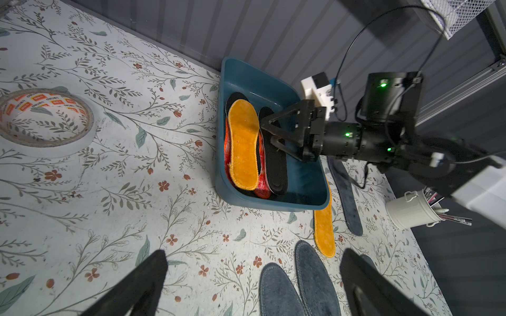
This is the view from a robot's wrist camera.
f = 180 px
Q1. The gripper must shift which way to line up with the tape roll, left or right?
A1. Left.

Q2. Is the gripper going to be short of the orange insole seen at x=243, y=119 even after moving 0.6 meters in the direction it points?
A2. No.

Q3. Side offset from my fingertips to the black insole seen at x=276, y=176?
A3. Right 0.052 meters.

Q4. Relative to the gripper, is the orange insole seen at x=243, y=119 on the left?
A4. Yes.

